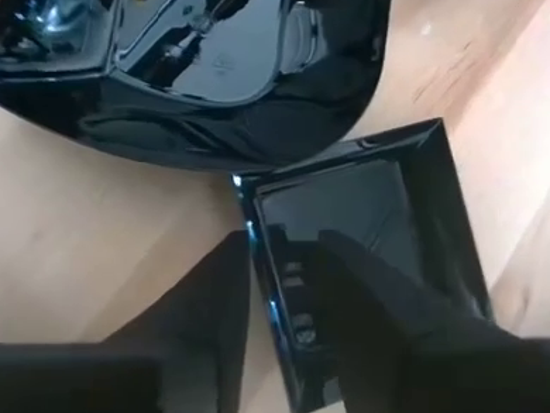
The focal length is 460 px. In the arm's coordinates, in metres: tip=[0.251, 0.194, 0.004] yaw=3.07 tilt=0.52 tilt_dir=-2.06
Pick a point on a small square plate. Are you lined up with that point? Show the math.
Small square plate: pixel (375, 224)
Going straight down, the gripper lands at: (287, 247)
Offset right in the picture ≈ 0.024 m
Offset up in the picture ≈ 0.006 m
Picture right, in the arm's axes = (cos(yaw), sin(yaw)) = (cos(3.07), sin(3.07)) = (-0.997, 0.072)
Picture up, in the arm's axes = (-sin(yaw), cos(yaw)) = (-0.072, -0.997)
Move = offset right · picture right + offset up · picture up = 0.024 · (-0.997, 0.072) + 0.006 · (-0.072, -0.997) = (-0.024, -0.004) m
Target = tip + move = (0.251, 0.194) + (-0.024, -0.004) = (0.227, 0.190) m
Length of the move = √((-0.024)² + (-0.004)²) = 0.024 m
Lined up (within 0.02 m)? 0.024 ≥ 0.02, so no
